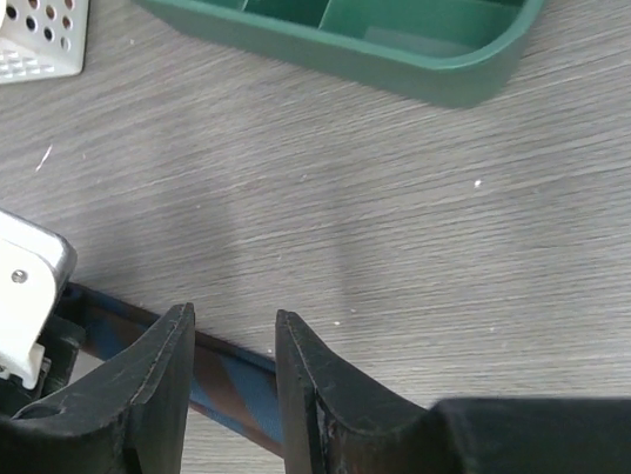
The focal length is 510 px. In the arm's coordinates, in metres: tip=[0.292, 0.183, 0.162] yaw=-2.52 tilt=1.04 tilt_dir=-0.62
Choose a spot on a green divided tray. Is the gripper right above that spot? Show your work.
Green divided tray: at (423, 39)
Going straight down, the gripper lands at: (366, 314)
Error right in the image ≈ 0.035 m
Error up in the image ≈ 0.146 m
Image right, in the arm's axes = (cos(yaw), sin(yaw)) = (cos(-2.52), sin(-2.52)) = (-0.813, -0.582)
Image up, in the arm's axes = (-sin(yaw), cos(yaw)) = (0.582, -0.813)
Move = error right · image right + error up · image up = 0.035 · (-0.813, -0.582) + 0.146 · (0.582, -0.813) = (0.057, -0.139) m
Target = tip + move = (0.292, 0.183) + (0.057, -0.139) = (0.349, 0.044) m
Distance to move = √(0.057² + (-0.139)²) = 0.150 m
Lined up (within 0.02 m)? 0.150 ≥ 0.02, so no
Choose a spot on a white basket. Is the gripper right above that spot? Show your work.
White basket: at (28, 46)
Going straight down, the gripper lands at: (366, 314)
Error right in the image ≈ -0.200 m
Error up in the image ≈ 0.171 m
Image right, in the arm's axes = (cos(yaw), sin(yaw)) = (cos(-2.52), sin(-2.52)) = (-0.813, -0.582)
Image up, in the arm's axes = (-sin(yaw), cos(yaw)) = (0.582, -0.813)
Move = error right · image right + error up · image up = -0.200 · (-0.813, -0.582) + 0.171 · (0.582, -0.813) = (0.262, -0.023) m
Target = tip + move = (0.292, 0.183) + (0.262, -0.023) = (0.554, 0.160) m
Distance to move = √(0.262² + (-0.023)²) = 0.263 m
Lined up (within 0.02 m)? 0.263 ≥ 0.02, so no
